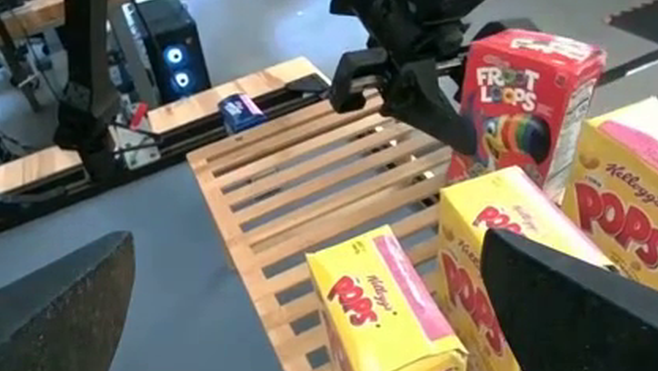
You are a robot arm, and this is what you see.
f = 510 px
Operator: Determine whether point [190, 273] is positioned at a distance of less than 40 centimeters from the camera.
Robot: no
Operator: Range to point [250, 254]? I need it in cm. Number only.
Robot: 40.6
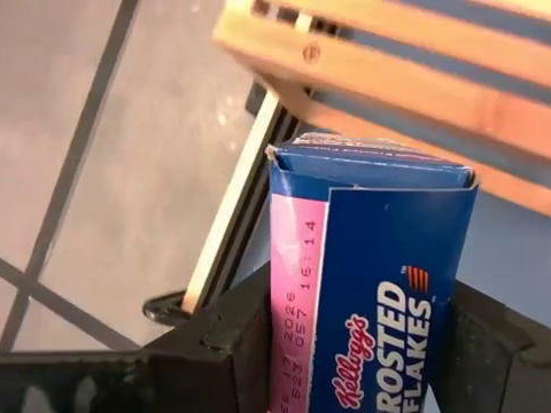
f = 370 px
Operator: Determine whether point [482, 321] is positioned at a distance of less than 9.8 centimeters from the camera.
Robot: yes
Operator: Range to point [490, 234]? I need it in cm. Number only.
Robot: 29.4
